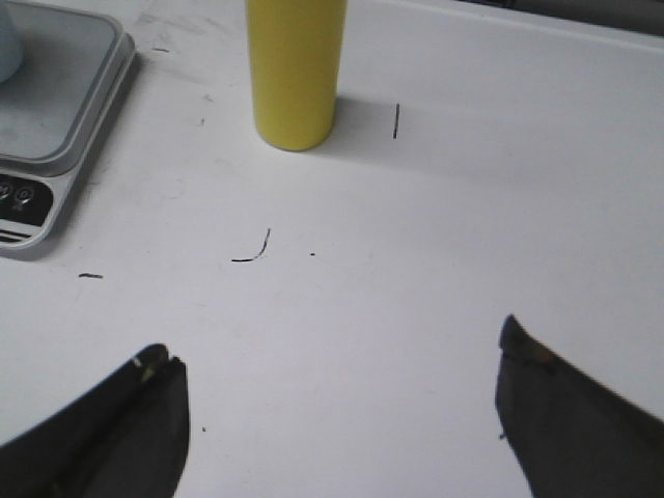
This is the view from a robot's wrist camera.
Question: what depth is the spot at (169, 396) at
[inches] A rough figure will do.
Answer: Somewhere near 4 inches.

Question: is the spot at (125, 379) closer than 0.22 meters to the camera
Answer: yes

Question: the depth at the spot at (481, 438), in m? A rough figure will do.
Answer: Depth: 0.31 meters.

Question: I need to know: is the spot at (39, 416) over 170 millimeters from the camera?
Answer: yes

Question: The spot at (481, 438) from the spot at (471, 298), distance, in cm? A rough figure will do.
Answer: Looks like 9 centimeters.

